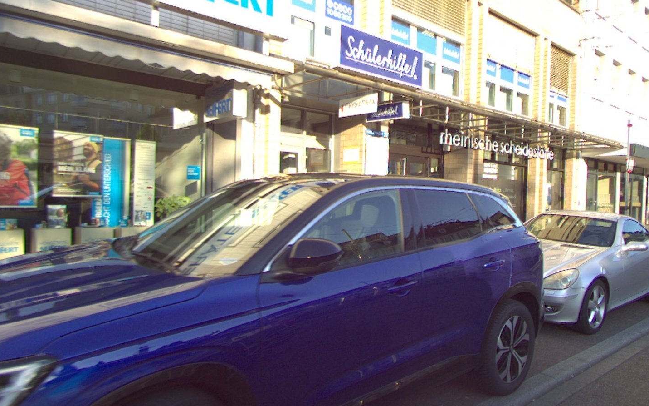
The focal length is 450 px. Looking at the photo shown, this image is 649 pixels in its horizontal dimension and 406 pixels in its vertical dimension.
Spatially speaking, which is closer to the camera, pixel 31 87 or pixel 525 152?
pixel 31 87

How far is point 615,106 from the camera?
57.5ft

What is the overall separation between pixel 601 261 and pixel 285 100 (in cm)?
624

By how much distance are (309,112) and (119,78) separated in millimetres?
4855

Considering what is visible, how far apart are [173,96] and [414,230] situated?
6268mm

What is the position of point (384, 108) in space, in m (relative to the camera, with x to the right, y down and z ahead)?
(1.17, -1.75, 8.67)

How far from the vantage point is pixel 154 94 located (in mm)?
7830

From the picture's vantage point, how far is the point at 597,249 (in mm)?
5296

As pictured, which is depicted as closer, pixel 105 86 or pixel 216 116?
pixel 216 116

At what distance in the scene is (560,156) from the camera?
15.9 metres

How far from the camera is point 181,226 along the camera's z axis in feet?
10.2

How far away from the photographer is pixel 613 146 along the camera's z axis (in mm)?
15103

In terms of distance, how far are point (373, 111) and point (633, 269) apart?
516 centimetres

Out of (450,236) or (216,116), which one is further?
(216,116)

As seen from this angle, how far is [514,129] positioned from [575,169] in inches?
162

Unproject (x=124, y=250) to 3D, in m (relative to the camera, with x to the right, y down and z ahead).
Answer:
(-1.18, 0.27, 2.73)

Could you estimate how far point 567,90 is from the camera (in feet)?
50.0

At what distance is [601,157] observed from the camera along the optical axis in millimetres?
16915

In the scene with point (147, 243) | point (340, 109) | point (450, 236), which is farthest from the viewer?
point (340, 109)

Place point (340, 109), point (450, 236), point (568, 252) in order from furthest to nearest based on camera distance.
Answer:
point (340, 109)
point (568, 252)
point (450, 236)

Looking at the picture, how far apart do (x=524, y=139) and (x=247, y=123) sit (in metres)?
10.2

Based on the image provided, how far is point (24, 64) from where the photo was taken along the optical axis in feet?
18.9

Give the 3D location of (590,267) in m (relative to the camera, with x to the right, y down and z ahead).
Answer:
(2.94, 0.69, 4.84)
